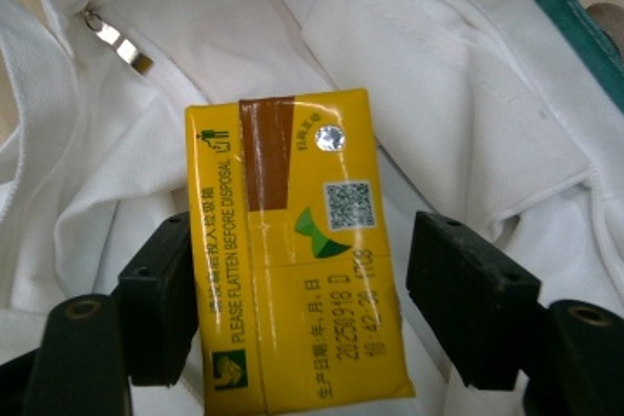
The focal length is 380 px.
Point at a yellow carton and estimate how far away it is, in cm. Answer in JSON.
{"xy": [299, 311], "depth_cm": 7.2}
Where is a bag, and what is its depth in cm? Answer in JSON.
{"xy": [489, 123], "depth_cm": 15.1}
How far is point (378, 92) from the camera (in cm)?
17.5
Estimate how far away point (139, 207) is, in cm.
15.9
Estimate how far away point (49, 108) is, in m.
0.125
